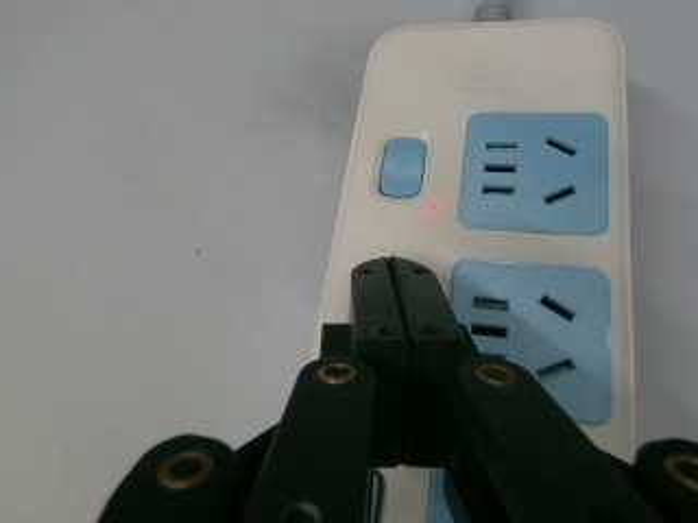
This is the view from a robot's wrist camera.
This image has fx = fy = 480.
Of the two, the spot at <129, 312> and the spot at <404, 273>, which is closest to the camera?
spot at <404, 273>
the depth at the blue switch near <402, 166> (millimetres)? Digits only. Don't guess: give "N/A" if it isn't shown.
126
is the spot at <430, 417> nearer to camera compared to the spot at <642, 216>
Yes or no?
Yes.
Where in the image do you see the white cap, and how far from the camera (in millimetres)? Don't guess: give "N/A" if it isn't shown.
N/A
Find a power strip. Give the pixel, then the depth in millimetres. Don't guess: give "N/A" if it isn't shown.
<487, 75>, 131 millimeters
